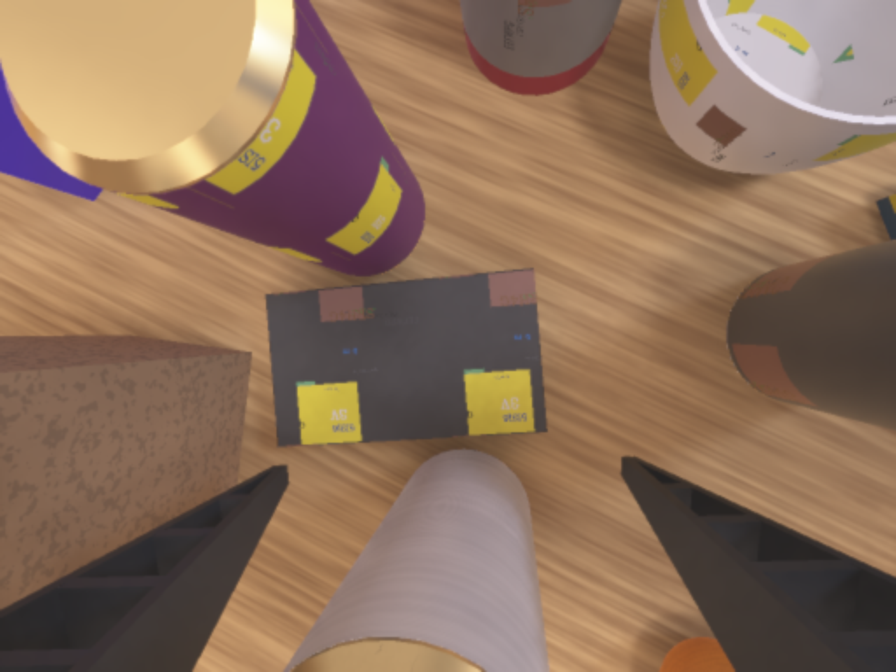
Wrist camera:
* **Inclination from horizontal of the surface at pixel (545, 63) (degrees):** 90
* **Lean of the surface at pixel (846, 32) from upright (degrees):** 23
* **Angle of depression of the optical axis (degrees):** 83
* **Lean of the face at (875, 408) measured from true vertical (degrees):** 1
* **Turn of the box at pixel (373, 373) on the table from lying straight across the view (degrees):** 5
